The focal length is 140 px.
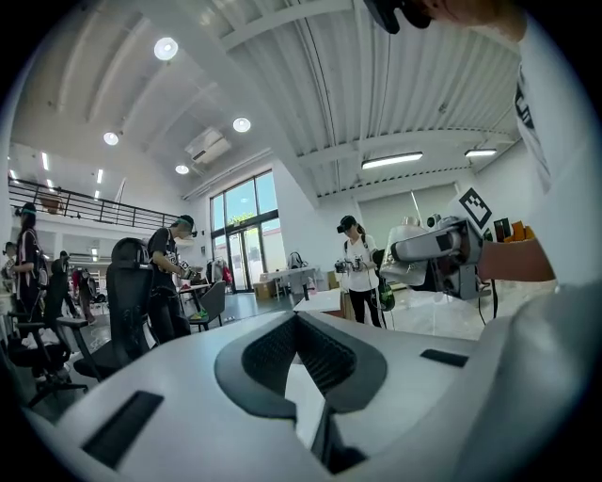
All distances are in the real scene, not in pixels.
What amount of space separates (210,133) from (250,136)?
1.296 meters

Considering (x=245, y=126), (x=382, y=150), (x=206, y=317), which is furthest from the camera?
(x=245, y=126)

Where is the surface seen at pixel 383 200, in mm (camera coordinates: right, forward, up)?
(2404, 3511, 1153)

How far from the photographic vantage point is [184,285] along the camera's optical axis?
1.400 metres

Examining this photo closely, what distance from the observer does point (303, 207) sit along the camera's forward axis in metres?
3.995

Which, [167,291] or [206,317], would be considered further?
[206,317]

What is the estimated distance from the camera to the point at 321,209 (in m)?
3.846

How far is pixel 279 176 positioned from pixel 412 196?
4033mm

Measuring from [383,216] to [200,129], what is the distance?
6.178m

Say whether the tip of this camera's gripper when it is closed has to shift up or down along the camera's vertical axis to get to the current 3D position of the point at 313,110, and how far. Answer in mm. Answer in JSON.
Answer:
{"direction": "up", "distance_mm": 1602}

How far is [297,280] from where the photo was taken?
3656 millimetres

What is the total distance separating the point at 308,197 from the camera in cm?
320.0

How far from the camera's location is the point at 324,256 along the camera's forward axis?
12.188 feet

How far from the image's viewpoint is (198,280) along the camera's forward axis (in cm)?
437.1

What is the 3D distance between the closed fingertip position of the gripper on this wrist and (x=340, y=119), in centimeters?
216.7

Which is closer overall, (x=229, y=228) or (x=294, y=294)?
(x=294, y=294)

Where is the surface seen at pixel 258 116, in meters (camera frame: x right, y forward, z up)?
(-0.390, 1.133, 1.268)

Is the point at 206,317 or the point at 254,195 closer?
the point at 206,317

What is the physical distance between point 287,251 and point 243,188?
3113mm

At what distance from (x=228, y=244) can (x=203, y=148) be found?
3.350m

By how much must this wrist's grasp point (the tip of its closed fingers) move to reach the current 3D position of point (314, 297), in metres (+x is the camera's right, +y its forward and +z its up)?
(0.180, 1.325, -0.546)

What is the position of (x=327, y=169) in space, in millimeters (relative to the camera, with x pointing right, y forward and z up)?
(615, 2610, 1422)

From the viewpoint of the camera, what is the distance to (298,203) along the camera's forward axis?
13.264ft

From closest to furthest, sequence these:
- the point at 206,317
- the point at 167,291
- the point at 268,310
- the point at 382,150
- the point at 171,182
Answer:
the point at 167,291
the point at 206,317
the point at 382,150
the point at 268,310
the point at 171,182

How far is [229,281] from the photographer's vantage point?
4543 millimetres

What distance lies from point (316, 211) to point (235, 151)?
3715 millimetres

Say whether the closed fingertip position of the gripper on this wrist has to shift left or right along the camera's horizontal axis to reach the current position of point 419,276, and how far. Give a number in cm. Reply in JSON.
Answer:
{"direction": "right", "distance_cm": 14.6}
